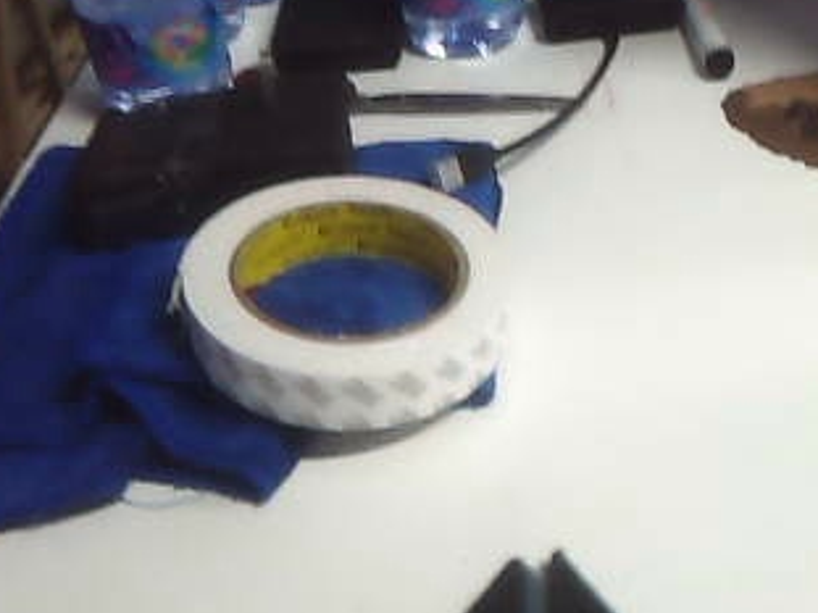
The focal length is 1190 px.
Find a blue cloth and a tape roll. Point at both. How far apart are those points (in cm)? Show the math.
Blue cloth: pixel (56, 390), depth ~ 44.0 cm
Tape roll: pixel (303, 377), depth ~ 38.9 cm
Gap in the image plane ~ 10.1 cm
Depth gap = 44.0 - 38.9 = 5.1 cm
Distance = sqrt(gap in the image plane**2 + depth gap**2) = sqrt(10.1**2 + 5.1**2) = 11.3 cm
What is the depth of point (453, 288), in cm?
44.5
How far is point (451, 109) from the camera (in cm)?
60.2
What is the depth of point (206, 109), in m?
0.511
